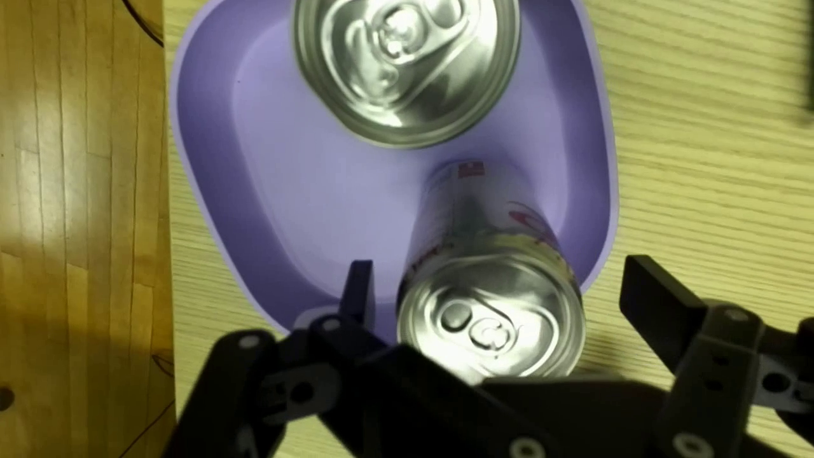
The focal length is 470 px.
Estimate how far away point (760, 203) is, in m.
0.22
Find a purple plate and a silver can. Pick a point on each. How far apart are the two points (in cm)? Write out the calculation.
Purple plate: pixel (306, 193), depth ≈ 23.9 cm
Silver can: pixel (490, 299), depth ≈ 12.9 cm
Offset across the image ≈ 8.4 cm
Depth offset = 23.9 − 12.9 = 11.0 cm
Total distance = √(offset across the image² + depth offset²) = √(8.4² + 11.0²) = 13.8 cm
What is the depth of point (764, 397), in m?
0.11
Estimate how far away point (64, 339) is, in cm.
126.5
